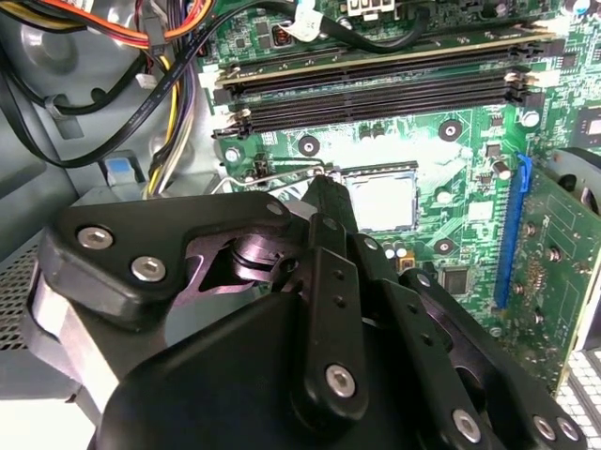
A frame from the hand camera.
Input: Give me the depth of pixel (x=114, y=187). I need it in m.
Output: Somewhere near 0.237 meters.
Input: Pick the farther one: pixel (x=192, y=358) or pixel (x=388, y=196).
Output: Pixel (x=388, y=196) sits farther back.
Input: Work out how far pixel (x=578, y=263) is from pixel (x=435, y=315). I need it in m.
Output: Estimated: 0.091 meters.
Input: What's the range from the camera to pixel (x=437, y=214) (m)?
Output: It's 0.222 meters away.
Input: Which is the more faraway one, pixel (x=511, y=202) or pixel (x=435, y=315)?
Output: It would be pixel (x=511, y=202).
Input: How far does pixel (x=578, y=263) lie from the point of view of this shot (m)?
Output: Roughly 0.156 meters.
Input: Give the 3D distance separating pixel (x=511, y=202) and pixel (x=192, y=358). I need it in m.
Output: 0.203 meters or so.
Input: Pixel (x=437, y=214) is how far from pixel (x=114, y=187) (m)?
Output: They're about 0.202 meters apart.
